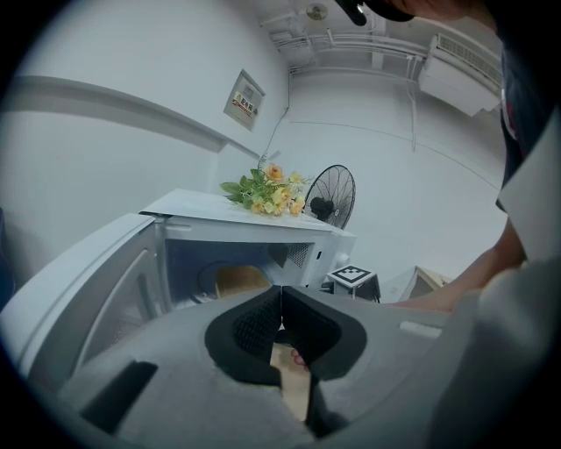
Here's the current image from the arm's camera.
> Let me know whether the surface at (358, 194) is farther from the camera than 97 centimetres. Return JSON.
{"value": true}
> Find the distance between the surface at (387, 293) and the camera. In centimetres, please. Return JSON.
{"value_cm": 128.4}
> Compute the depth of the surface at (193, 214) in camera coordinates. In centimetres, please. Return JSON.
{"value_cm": 14.8}
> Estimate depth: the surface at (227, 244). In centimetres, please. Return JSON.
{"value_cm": 44.8}
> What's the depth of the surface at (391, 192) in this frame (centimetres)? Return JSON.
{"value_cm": 122.6}
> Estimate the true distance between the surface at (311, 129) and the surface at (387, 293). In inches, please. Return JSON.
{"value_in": 92.3}
